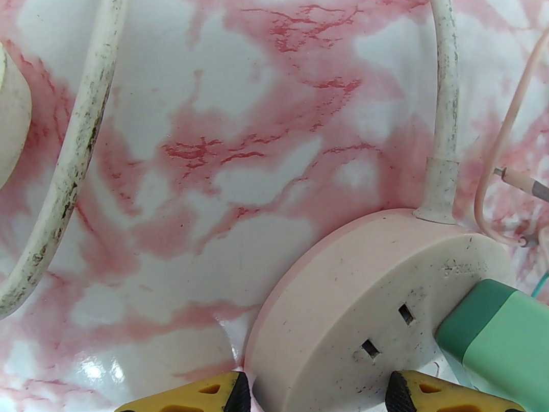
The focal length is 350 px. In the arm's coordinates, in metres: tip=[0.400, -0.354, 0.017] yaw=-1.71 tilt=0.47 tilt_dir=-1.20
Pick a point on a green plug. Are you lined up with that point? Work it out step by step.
Green plug: at (515, 346)
Going straight down, the gripper lands at: (298, 375)
Offset right in the image ≈ 0.041 m
Offset up in the image ≈ 0.018 m
Image right, in the arm's axes = (cos(yaw), sin(yaw)) = (cos(-1.71), sin(-1.71)) = (-0.139, -0.990)
Image up, in the arm's axes = (-sin(yaw), cos(yaw)) = (0.990, -0.139)
Move = offset right × image right + offset up × image up = 0.041 × (-0.139, -0.990) + 0.018 × (0.990, -0.139) = (0.012, -0.043) m
Goal = tip + move = (0.400, -0.354) + (0.012, -0.043) = (0.412, -0.397) m
Distance to move = √(0.012² + (-0.043)²) = 0.045 m
Lined up (within 0.02 m)? 0.045 ≥ 0.02, so no
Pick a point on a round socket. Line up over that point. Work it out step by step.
Round socket: at (357, 311)
Going straight down, the gripper lands at: (298, 375)
Offset right in the image ≈ 0.008 m
Offset up in the image ≈ 0.027 m
Image right, in the arm's axes = (cos(yaw), sin(yaw)) = (cos(-1.71), sin(-1.71)) = (-0.139, -0.990)
Image up, in the arm's axes = (-sin(yaw), cos(yaw)) = (0.990, -0.139)
Move = offset right × image right + offset up × image up = 0.008 × (-0.139, -0.990) + 0.027 × (0.990, -0.139) = (0.026, -0.012) m
Goal = tip + move = (0.400, -0.354) + (0.026, -0.012) = (0.426, -0.366) m
Distance to move = √(0.026² + (-0.012)²) = 0.029 m
Lined up to begin with (within 0.02 m)? 0.029 ≥ 0.02, so no
